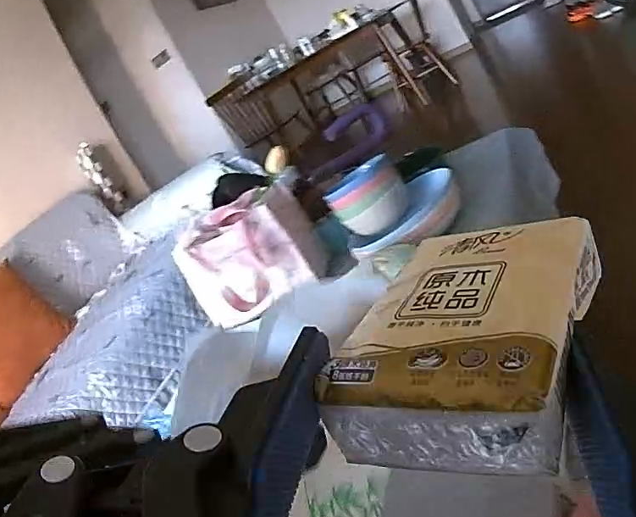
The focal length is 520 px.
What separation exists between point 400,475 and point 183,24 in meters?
3.827

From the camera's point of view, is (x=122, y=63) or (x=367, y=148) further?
(x=122, y=63)

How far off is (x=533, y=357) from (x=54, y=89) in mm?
2889

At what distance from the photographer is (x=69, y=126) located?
2442 mm

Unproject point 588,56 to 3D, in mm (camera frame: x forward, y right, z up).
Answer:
(2368, 1421, 1089)

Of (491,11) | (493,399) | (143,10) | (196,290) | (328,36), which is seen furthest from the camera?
(491,11)

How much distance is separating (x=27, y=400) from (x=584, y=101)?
7.834ft

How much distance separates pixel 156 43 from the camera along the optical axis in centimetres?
341.8

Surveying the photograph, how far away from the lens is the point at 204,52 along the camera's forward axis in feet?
12.085

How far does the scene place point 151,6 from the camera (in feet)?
10.778

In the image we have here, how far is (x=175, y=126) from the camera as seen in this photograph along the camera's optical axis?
3.694 m

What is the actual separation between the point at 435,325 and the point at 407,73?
148.45 inches

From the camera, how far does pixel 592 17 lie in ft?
9.892

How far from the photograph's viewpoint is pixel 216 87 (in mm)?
3678

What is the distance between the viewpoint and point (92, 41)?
11.211 ft

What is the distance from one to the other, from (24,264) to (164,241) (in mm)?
617

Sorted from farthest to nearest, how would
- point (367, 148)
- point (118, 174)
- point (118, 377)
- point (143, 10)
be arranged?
point (143, 10) > point (118, 174) > point (118, 377) > point (367, 148)

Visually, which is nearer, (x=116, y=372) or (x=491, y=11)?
(x=116, y=372)

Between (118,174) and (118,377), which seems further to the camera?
(118,174)

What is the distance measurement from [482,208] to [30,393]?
4.822 feet

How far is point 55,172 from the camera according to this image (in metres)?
2.310

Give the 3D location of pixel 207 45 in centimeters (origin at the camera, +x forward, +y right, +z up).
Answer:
(373.4, -91.9, 159.2)

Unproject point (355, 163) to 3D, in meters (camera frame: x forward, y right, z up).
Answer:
(1.046, 0.074, 0.191)
